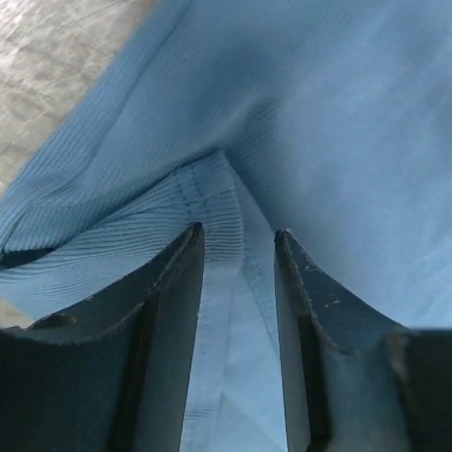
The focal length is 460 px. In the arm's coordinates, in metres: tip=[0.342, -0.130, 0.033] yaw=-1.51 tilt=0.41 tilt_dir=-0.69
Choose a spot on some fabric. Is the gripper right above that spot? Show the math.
Fabric: at (391, 79)
Where the gripper would land: (228, 213)
Gap right in the picture ≈ 0.059 m
Gap up in the picture ≈ 0.041 m
Picture right, in the arm's axes = (cos(yaw), sin(yaw)) = (cos(-1.51), sin(-1.51)) = (0.061, -0.998)
Picture up, in the arm's axes = (-sin(yaw), cos(yaw)) = (0.998, 0.061)
Move = gap right × picture right + gap up × picture up = 0.059 × (0.061, -0.998) + 0.041 × (0.998, 0.061) = (0.045, -0.056) m
Goal = tip + move = (0.342, -0.130) + (0.045, -0.056) = (0.387, -0.186) m
Distance to move = √(0.045² + (-0.056)²) = 0.072 m
Lined up (within 0.02 m)? 0.072 ≥ 0.02, so no
